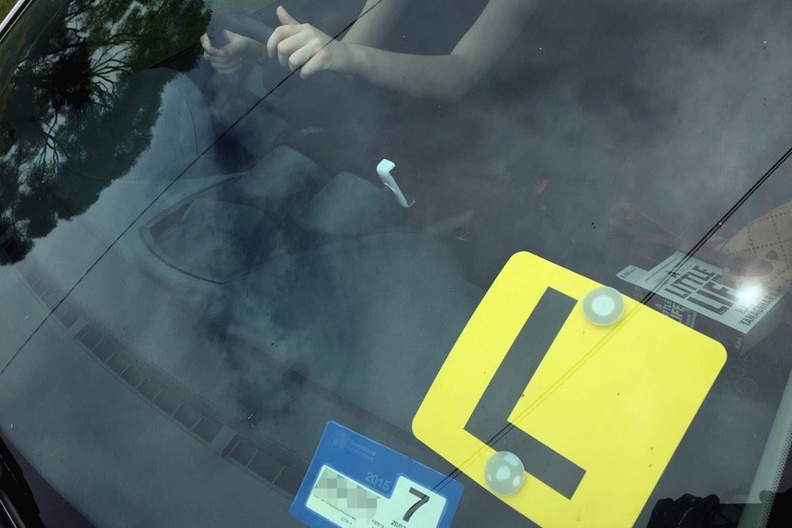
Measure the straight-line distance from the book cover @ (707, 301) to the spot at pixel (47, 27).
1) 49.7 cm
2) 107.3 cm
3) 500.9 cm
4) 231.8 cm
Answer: 2)
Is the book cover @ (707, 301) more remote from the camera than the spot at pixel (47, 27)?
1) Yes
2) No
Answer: 2)
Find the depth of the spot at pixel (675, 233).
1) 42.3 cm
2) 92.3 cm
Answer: 2)
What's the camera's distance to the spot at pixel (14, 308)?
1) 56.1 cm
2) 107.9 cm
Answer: 2)
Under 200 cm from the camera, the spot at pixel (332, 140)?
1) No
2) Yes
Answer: 2)
